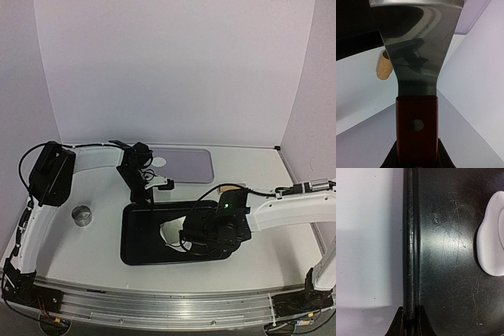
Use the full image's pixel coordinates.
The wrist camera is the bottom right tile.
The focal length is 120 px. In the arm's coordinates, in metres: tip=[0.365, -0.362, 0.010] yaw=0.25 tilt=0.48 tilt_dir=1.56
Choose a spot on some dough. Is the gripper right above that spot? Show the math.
Dough: at (486, 250)
Spot straight below the gripper: (409, 311)
Offset right in the image ≈ 0.076 m
Offset up in the image ≈ 0.053 m
Image right, in the arm's axes = (cos(yaw), sin(yaw)) = (cos(0.25), sin(0.25)) = (0.969, 0.247)
Image up, in the arm's axes = (-sin(yaw), cos(yaw)) = (-0.247, 0.969)
Move = offset right * image right + offset up * image up = 0.076 * (0.969, 0.247) + 0.053 * (-0.247, 0.969) = (0.061, 0.070) m
Goal = tip + move = (0.365, -0.362) + (0.061, 0.070) = (0.426, -0.292) m
Distance to move = sqrt(0.061^2 + 0.070^2) = 0.093 m
Lined up (within 0.02 m)? 0.093 >= 0.02, so no
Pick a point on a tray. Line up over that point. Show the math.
Tray: at (410, 238)
Spot straight below the gripper: (409, 311)
Offset right in the image ≈ -0.002 m
Offset up in the image ≈ 0.059 m
Image right, in the arm's axes = (cos(yaw), sin(yaw)) = (cos(0.25), sin(0.25)) = (0.969, 0.247)
Image up, in the arm's axes = (-sin(yaw), cos(yaw)) = (-0.247, 0.969)
Move = offset right * image right + offset up * image up = -0.002 * (0.969, 0.247) + 0.059 * (-0.247, 0.969) = (-0.017, 0.057) m
Goal = tip + move = (0.365, -0.362) + (-0.017, 0.057) = (0.348, -0.305) m
Distance to move = sqrt((-0.017)^2 + 0.057^2) = 0.059 m
Lined up before the move (within 0.02 m)? 0.059 >= 0.02, so no
